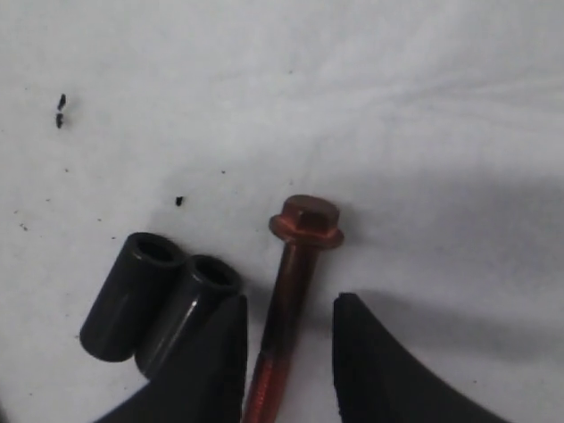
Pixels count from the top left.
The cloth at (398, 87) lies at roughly one hundred nineteen millimetres from the camera.
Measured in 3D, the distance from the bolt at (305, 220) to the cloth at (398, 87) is forty-five millimetres.
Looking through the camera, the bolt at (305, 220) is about one hundred twelve millimetres away.
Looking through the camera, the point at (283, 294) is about one hundred twenty-two millimetres away.
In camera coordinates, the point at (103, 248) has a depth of one hundred forty-one millimetres.
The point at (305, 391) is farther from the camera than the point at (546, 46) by thirty millimetres.
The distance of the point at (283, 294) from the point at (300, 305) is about six millimetres.
